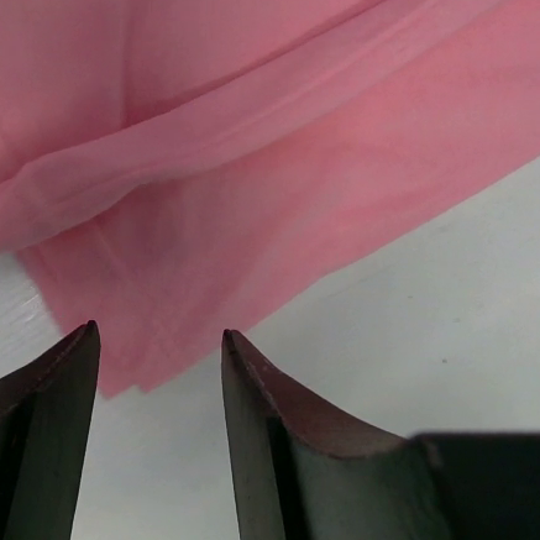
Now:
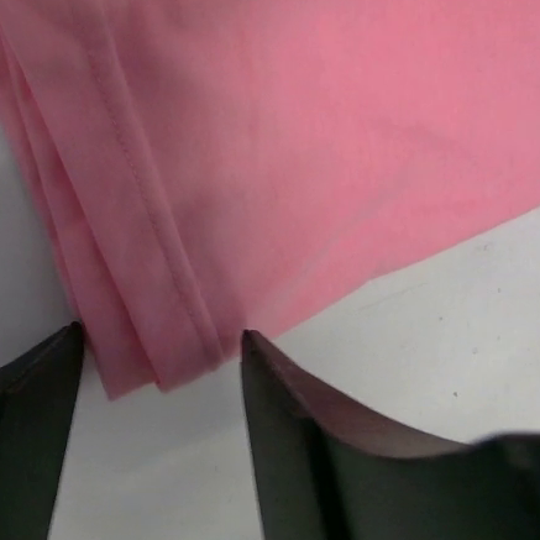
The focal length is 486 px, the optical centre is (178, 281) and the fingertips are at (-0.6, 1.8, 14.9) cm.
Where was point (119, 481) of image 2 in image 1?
[131, 456]
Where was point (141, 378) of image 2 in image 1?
[125, 381]
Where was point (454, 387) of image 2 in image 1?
[440, 355]
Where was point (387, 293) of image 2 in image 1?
[351, 281]
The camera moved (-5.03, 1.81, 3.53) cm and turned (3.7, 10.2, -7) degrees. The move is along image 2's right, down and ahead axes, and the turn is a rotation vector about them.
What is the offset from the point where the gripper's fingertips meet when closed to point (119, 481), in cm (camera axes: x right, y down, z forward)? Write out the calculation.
Match in image 1: (131, 456)
Lens distortion: small
Corrected for the turn = (131, 456) rotated by (-3.7, -10.2, 7) degrees = (14, 487)
Shift in x = 14 − 119 = -105 px
Pixels from centre = 14 − 178 = -164 px
Depth = (focal length × move right − pixels from centre × move ahead) ÷ shift = (486 × (-5.03) − (-164) × 3.53) ÷ (-105) = (-2444.58 − (-578.92)) ÷ (-105) = -1865.66 ÷ (-105) = 17.8 cm
Right of the camera = (x − centre x) × depth ÷ focal length = (119 − 178) × 17.8 ÷ 486 = -2.2 cm
Down from the camera = (y − centre y) × depth ÷ focal length = (481 − 281) × 17.8 ÷ 486 = 7.3 cm
Offset = (right, down, depth) − fingertips = (-2.2, 7.3, 17.8) − (-0.6, 1.8, 14.9) = (-1.6, 5.5, 2.9) cm
If I closed now, would that point be between the fingertips? no
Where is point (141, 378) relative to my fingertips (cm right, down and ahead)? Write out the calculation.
Match in image 1: (125, 381)
Lens distortion: small
Corrected for the turn = (125, 381) rotated by (-3.7, -10.2, 7) degrees = (19, 406)
Shift in x = 19 − 141 = -122 px
Pixels from centre = 19 − 178 = -159 px
Depth = (focal length × move right − pixels from centre × move ahead) ÷ shift = (486 × (-5.03) − (-159) × 3.53) ÷ (-122) = (-2444.58 − (-561.27)) ÷ (-122) = -1883.31 ÷ (-122) = 15.4 cm
Right of the camera = (x − centre x) × depth ÷ focal length = (141 − 178) × 15.4 ÷ 486 = -1.2 cm
Down from the camera = (y − centre y) × depth ÷ focal length = (378 − 281) × 15.4 ÷ 486 = 3.1 cm
Offset = (right, down, depth) − fingertips = (-1.2, 3.1, 15.4) − (-0.6, 1.8, 14.9) = (-0.6, 1.3, 0.5) cm
If I closed now, would that point be between the fingertips? maybe
